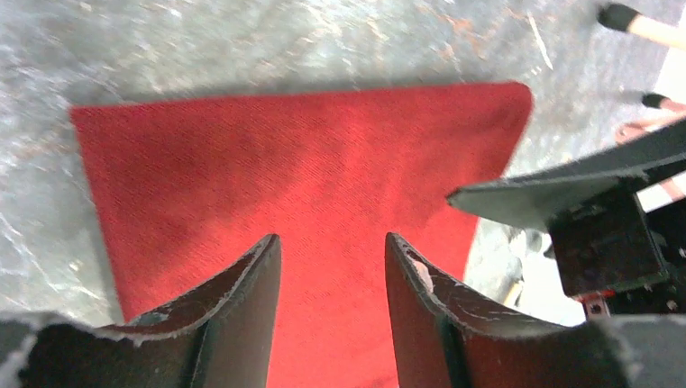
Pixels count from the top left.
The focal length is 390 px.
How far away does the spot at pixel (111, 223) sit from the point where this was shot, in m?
Close to 0.137m.
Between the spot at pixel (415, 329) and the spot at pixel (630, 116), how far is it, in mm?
Around 568mm, point to point.
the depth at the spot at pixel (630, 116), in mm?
Close to 511mm.
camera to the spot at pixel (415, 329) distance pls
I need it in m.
Depth: 0.091m.
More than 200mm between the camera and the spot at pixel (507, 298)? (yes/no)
Yes.
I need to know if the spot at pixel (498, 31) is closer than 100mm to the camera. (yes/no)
No.
